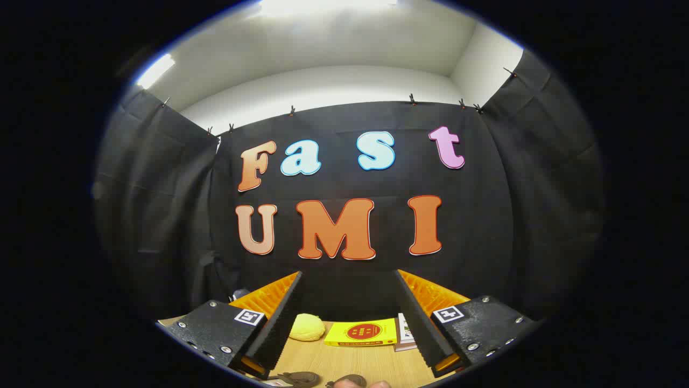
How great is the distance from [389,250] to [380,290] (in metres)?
0.226

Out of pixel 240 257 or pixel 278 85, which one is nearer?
pixel 240 257

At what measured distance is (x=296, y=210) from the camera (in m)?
0.839

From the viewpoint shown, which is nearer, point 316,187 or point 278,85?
point 316,187

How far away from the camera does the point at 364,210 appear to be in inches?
30.85

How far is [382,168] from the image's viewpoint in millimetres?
818

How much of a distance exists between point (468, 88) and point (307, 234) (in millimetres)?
1760

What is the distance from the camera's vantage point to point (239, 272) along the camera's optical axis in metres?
0.873

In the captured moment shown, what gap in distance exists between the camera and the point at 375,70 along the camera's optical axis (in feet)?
3.626

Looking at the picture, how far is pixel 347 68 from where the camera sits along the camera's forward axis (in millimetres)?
1135

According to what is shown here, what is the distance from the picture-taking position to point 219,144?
1048 mm

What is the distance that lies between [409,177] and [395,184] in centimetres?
7.9

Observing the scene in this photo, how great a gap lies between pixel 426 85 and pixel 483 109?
1.693 ft

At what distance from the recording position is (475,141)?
0.777m

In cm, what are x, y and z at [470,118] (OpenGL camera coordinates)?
(75.6, 59.4, -80.5)

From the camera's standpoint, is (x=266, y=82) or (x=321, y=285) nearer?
(x=321, y=285)

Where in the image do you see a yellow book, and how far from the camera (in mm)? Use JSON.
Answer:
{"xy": [361, 332], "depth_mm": 486}

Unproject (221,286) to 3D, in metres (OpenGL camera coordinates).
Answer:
(-0.852, -0.645, -0.800)
